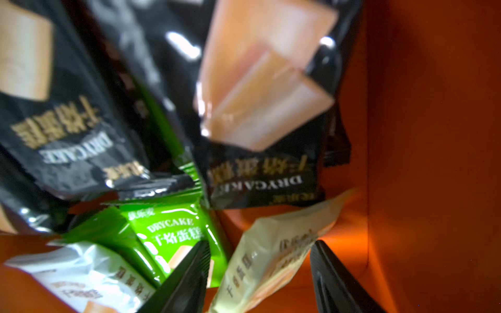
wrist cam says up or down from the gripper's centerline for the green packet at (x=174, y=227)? up
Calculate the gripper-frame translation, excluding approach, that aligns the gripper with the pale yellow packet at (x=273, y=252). 0.3 centimetres to the right, 2.7 centimetres up
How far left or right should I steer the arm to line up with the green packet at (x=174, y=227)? 4.5 centimetres to the left
